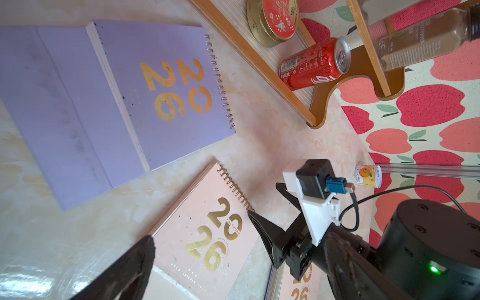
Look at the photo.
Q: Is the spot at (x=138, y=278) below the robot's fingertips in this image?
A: yes
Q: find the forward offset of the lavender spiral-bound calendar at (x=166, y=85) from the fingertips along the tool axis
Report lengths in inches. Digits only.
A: 6.0
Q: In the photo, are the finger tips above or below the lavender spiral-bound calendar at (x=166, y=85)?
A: below
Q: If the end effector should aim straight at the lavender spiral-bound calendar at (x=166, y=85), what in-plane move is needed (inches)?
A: left 3.4; up 2.3
